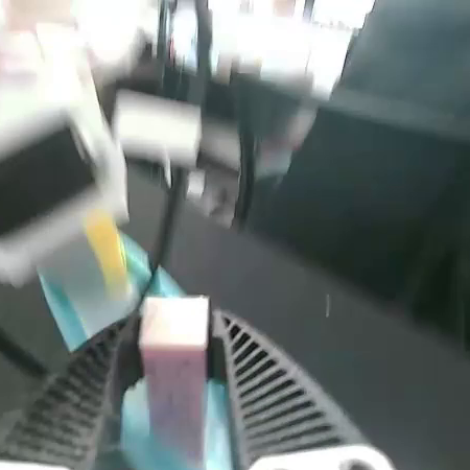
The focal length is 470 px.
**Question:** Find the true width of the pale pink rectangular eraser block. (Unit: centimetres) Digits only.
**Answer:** 1.6

